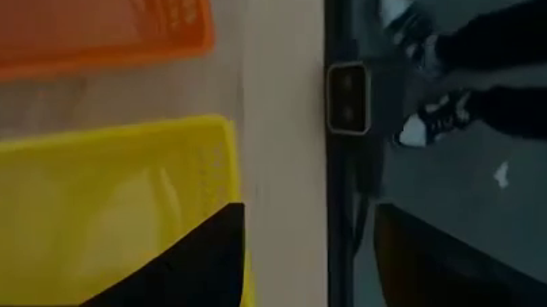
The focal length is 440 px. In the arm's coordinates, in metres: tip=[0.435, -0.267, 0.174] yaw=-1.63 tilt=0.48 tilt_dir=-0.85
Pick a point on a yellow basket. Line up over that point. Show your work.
Yellow basket: at (44, 222)
Where the gripper would land: (206, 181)
Gap right in the picture ~ -0.085 m
Gap up in the picture ~ -0.023 m
Picture right, in the arm's axes = (cos(yaw), sin(yaw)) = (cos(-1.63), sin(-1.63)) = (-0.059, -0.998)
Picture up, in the arm's axes = (-sin(yaw), cos(yaw)) = (0.998, -0.059)
Move = gap right * picture right + gap up * picture up = -0.085 * (-0.059, -0.998) + (-0.023) * (0.998, -0.059) = (-0.018, 0.086) m
New position = tip + move = (0.435, -0.267) + (-0.018, 0.086) = (0.417, -0.181) m
Length of the move = sqrt((-0.018)**2 + 0.086**2) = 0.088 m
Lined up already (within 0.02 m)? 0.088 >= 0.02, so no
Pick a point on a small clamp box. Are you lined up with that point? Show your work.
Small clamp box: at (345, 98)
Where the gripper would land: (206, 181)
Gap right in the picture ~ 0.084 m
Gap up in the picture ~ 0.049 m
Picture right, in the arm's axes = (cos(yaw), sin(yaw)) = (cos(-1.63), sin(-1.63)) = (-0.059, -0.998)
Picture up, in the arm's axes = (-sin(yaw), cos(yaw)) = (0.998, -0.059)
Move = gap right * picture right + gap up * picture up = 0.084 * (-0.059, -0.998) + 0.049 * (0.998, -0.059) = (0.044, -0.087) m
New position = tip + move = (0.435, -0.267) + (0.044, -0.087) = (0.479, -0.354) m
Length of the move = sqrt(0.044**2 + (-0.087)**2) = 0.097 m
Lined up (within 0.02 m)? 0.097 >= 0.02, so no
